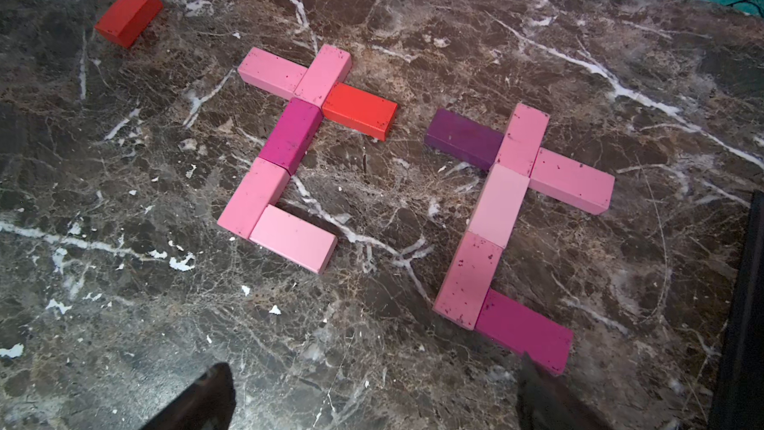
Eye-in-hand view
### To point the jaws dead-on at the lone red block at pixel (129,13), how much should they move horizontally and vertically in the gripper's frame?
250mm left, then 124mm up

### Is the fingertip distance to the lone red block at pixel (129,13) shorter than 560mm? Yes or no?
yes

